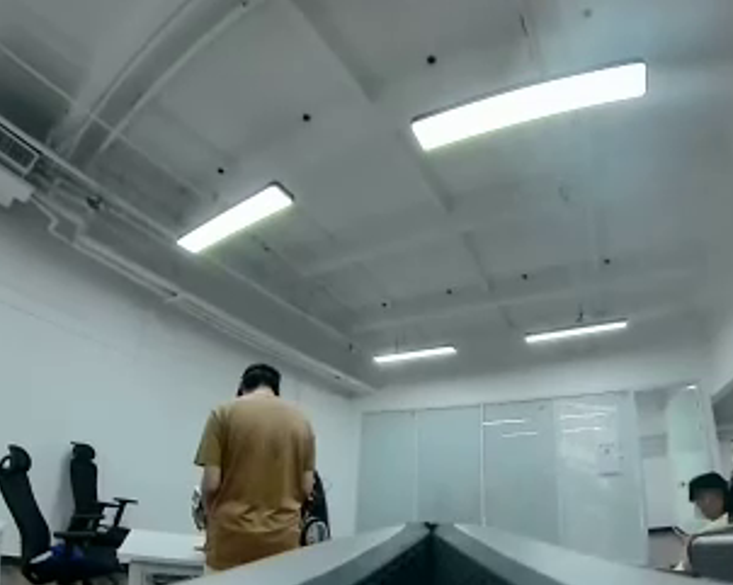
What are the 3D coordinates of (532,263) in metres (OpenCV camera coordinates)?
(1.661, -0.333, 3.492)

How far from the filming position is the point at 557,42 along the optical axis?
1806 mm

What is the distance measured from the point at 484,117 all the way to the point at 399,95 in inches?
32.02

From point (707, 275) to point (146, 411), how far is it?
597.9 centimetres

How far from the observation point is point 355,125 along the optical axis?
2513mm

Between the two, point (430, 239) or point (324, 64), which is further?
point (430, 239)

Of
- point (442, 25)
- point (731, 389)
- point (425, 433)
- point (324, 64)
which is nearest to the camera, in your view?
point (442, 25)

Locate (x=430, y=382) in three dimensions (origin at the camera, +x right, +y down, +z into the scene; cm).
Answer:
(87.9, 123.6, 490.2)

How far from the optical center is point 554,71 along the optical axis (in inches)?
77.03

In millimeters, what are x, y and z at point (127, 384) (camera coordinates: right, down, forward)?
(-2188, 758, 3034)

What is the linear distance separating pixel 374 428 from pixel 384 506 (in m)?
1.115

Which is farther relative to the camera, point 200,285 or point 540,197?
point 200,285

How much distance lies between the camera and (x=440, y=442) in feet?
14.488

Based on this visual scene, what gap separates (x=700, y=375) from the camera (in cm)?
305.4

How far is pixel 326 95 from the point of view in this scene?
7.695 ft

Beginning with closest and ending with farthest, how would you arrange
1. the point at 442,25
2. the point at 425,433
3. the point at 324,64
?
1. the point at 442,25
2. the point at 324,64
3. the point at 425,433

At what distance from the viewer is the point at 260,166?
9.358 ft

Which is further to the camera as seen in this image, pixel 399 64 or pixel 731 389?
pixel 731 389

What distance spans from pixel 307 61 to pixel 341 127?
0.507 meters

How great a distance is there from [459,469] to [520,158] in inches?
140.85

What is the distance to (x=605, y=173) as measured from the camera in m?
2.480

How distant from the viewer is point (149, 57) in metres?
2.030

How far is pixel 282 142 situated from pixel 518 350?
361.0 cm
